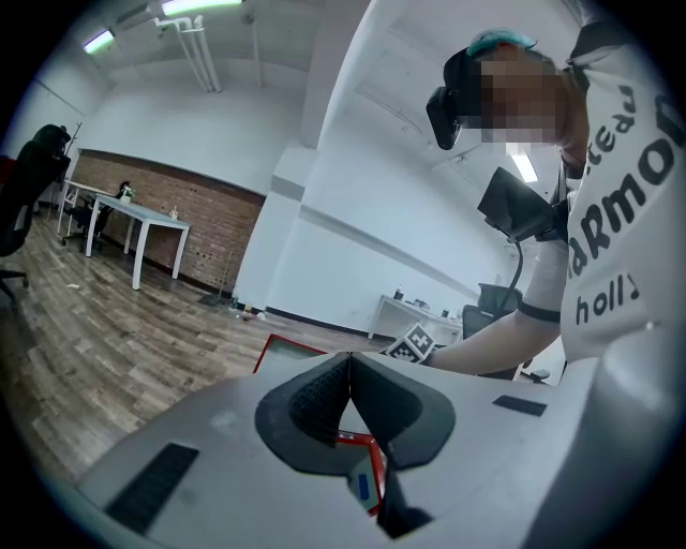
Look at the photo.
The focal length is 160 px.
1. Of the two, the surface at (244, 302) and the surface at (435, 206), which one is farther back?
surface at (435, 206)
2. Of the two, the surface at (370, 324) and the surface at (300, 210), which one is farther back?
surface at (370, 324)
3. Of the two, the surface at (265, 204) and the surface at (401, 153), which one is farther back?
surface at (401, 153)
4. Using depth, how far is the surface at (435, 206) from the surface at (244, 302), in m? Digits only.
3.3
5. The surface at (358, 205) — depth, in m? Digits only.
2.1
